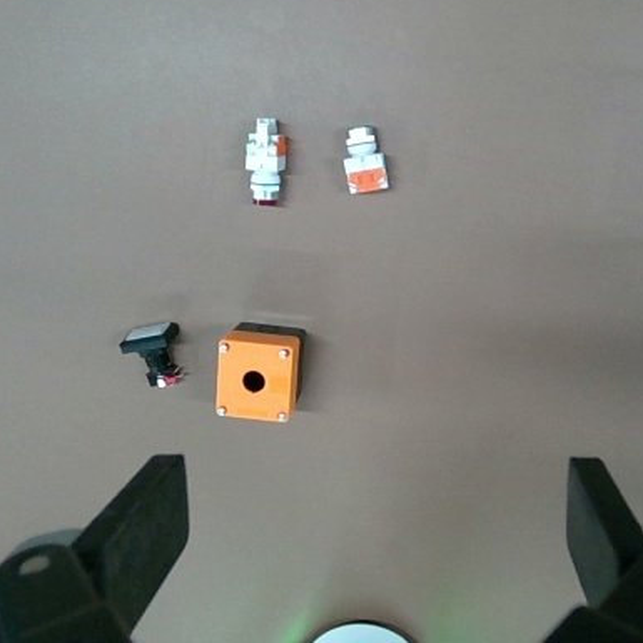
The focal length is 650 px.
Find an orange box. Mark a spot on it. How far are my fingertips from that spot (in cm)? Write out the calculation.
Where the fingertips would meet: at (377, 494), depth ≈ 16.4 cm
Orange box: at (258, 371), depth ≈ 62.4 cm
Forward = object depth − fingertip depth = 62.4 − 16.4 = 46.0 cm
Right of the fingertips ≈ -14.4 cm
Down from the fingertips ≈ 5.6 cm
Straight-line distance = √(forward² + right² + down²) = √(46.0² + (-14.4)² + 5.6²) = 48.5 cm
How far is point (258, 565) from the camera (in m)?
0.73
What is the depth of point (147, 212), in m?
0.66
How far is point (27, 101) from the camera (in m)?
0.64
